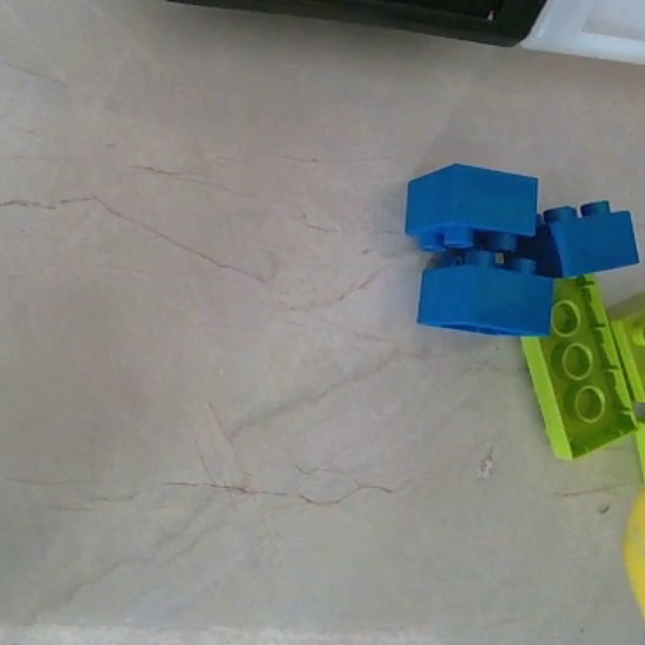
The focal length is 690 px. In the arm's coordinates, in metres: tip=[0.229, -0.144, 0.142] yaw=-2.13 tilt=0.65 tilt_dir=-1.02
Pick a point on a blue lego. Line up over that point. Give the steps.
Blue lego: pixel (462, 206)
Where the gripper would land: (147, 426)
Offset right in the image ~ 0.090 m
Offset up in the image ~ 0.067 m
Image right, in the arm's axes = (cos(yaw), sin(yaw)) = (cos(-2.13), sin(-2.13)) = (-0.531, -0.848)
Image up, in the arm's axes = (-sin(yaw), cos(yaw)) = (0.848, -0.531)
Move = offset right * image right + offset up * image up = 0.090 * (-0.531, -0.848) + 0.067 * (0.848, -0.531) = (0.009, -0.112) m
New position = tip + move = (0.229, -0.144) + (0.009, -0.112) = (0.238, -0.256) m
Length of the move = sqrt(0.009**2 + (-0.112)**2) = 0.112 m
Lined up already (within 0.02 m)? 0.112 >= 0.02, so no
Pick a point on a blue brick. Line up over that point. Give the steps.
Blue brick: pixel (586, 244)
Where the gripper would land: (147, 426)
Offset right in the image ~ 0.137 m
Offset up in the image ~ 0.058 m
Image right, in the arm's axes = (cos(yaw), sin(yaw)) = (cos(-2.13), sin(-2.13)) = (-0.531, -0.848)
Image up, in the arm's axes = (-sin(yaw), cos(yaw)) = (0.848, -0.531)
Move = offset right * image right + offset up * image up = 0.137 * (-0.531, -0.848) + 0.058 * (0.848, -0.531) = (-0.024, -0.147) m
New position = tip + move = (0.229, -0.144) + (-0.024, -0.147) = (0.205, -0.291) m
Length of the move = sqrt((-0.024)**2 + (-0.147)**2) = 0.149 m
Lined up already (within 0.02 m)? 0.149 >= 0.02, so no
